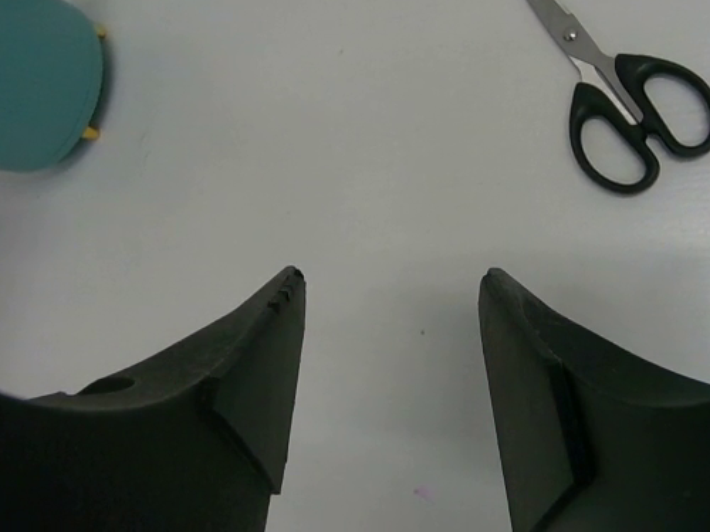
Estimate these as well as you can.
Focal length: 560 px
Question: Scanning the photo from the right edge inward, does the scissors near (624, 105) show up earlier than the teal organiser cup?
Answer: Yes.

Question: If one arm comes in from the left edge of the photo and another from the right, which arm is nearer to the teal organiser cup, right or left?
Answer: Left.

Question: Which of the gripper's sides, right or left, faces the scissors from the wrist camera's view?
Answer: Right.

